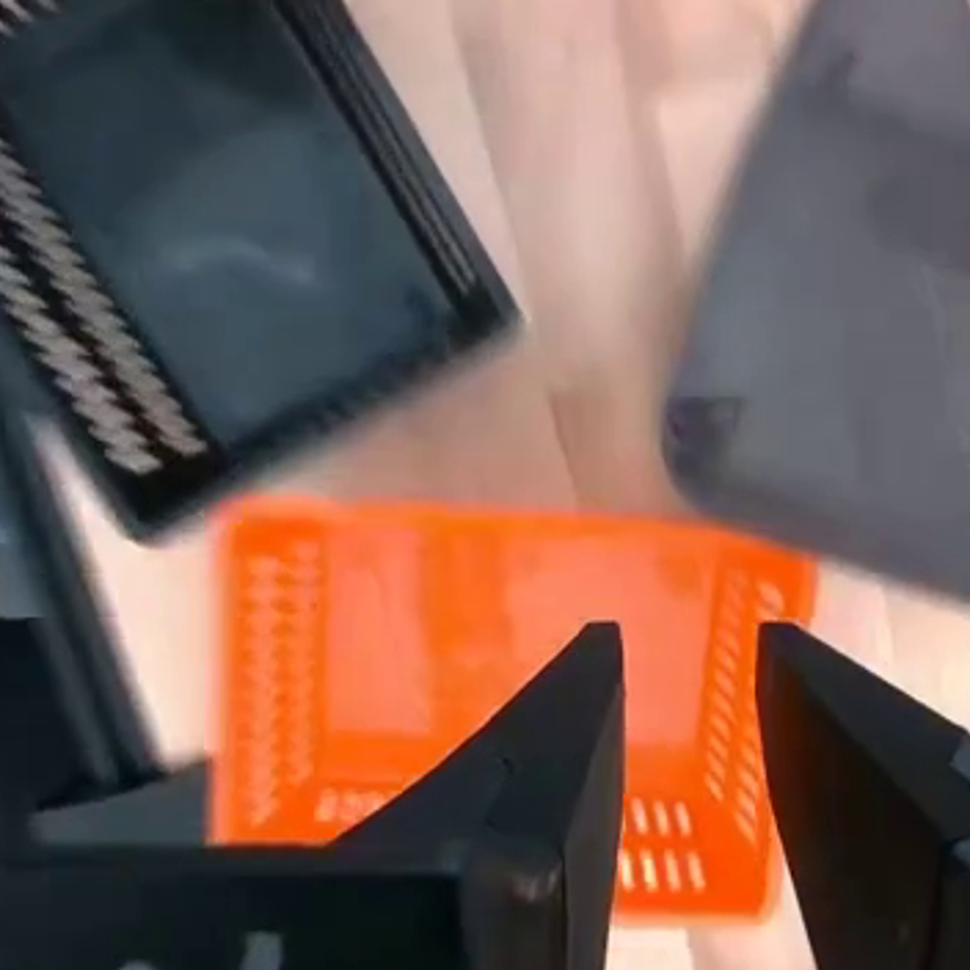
In the end effector's own frame, reaching the orange slotted basket @ (403, 676) takes a move of 8.0 cm to the left, 9.7 cm down and 15.3 cm forward.
